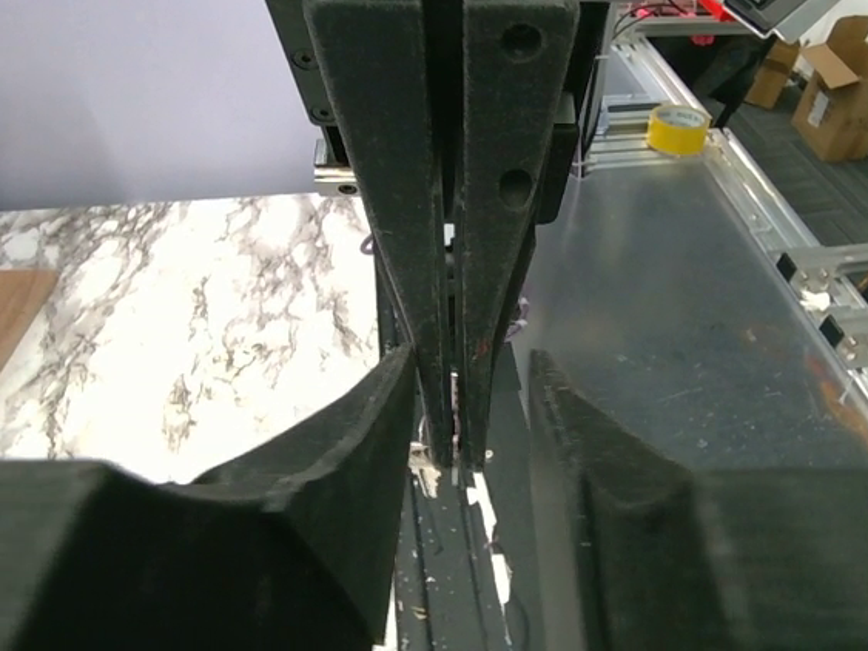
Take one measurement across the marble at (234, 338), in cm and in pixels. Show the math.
Real size ≈ 38.2 cm
Opposite edges: (16, 352), (374, 330)
Apparent size = √((374 - 16)² + (352 - 330)²) = 359 px
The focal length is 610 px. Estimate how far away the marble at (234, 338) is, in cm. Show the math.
Depth = focal length · real size / apparent size = 610 · 38.2 / 359 = 64.9 cm
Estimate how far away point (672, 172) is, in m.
0.945
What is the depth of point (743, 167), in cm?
96.7
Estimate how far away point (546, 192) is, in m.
0.181
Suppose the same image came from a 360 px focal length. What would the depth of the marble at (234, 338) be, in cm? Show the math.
Depth = focal length · real size / apparent size = 360 · 38.2 / 359 = 38.3 cm
